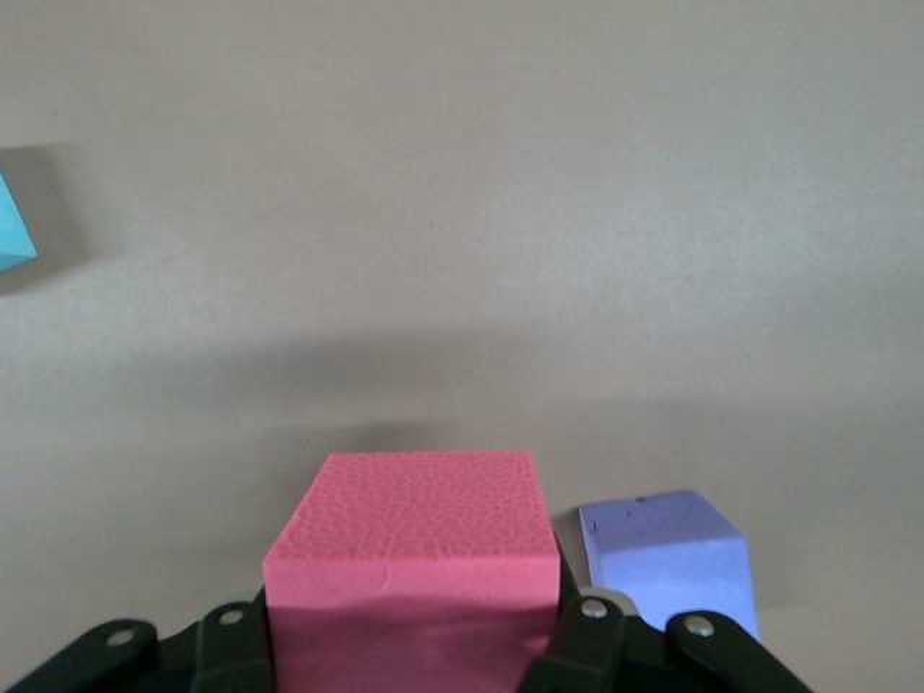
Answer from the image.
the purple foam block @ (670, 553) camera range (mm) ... 228
